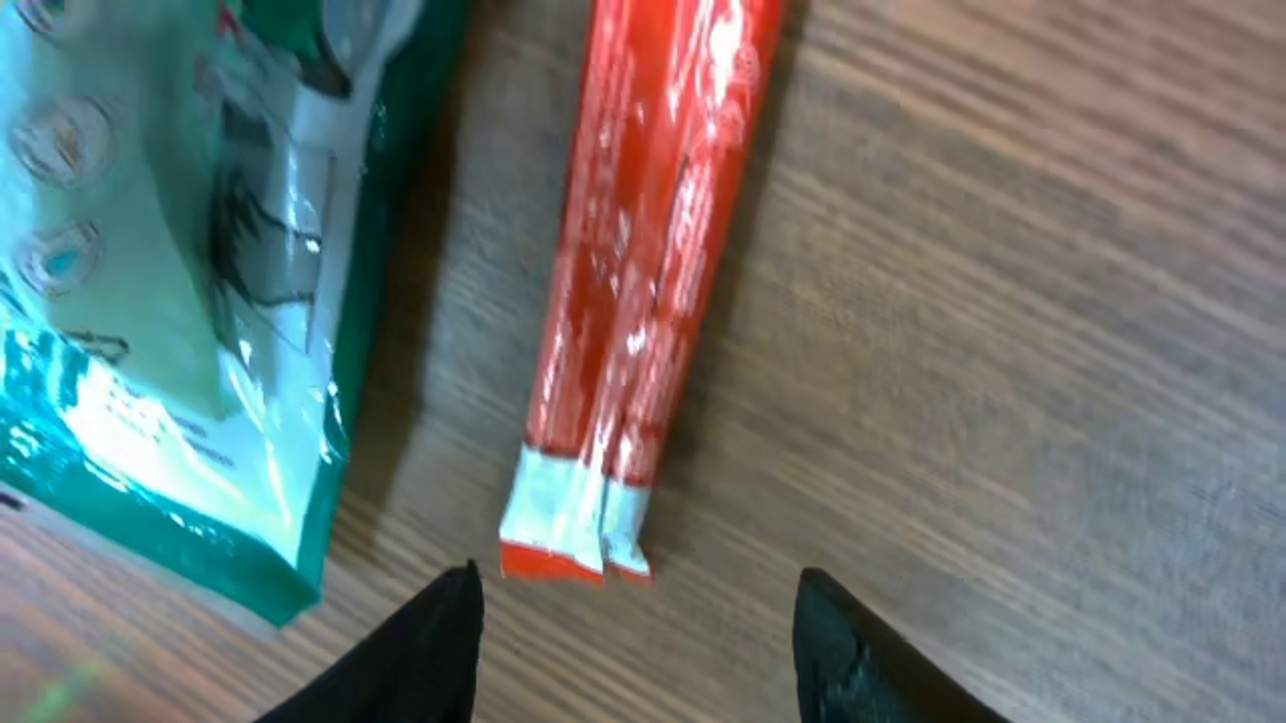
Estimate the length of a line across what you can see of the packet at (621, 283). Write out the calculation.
Physical size ≈ 2.6 cm
Edges: (552, 271), (707, 299)
Apparent size = sqrt((707 - 552)^2 + (299 - 271)^2) = 158 px
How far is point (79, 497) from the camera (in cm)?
15.6
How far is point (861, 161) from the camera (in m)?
0.10
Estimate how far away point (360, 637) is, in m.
0.17
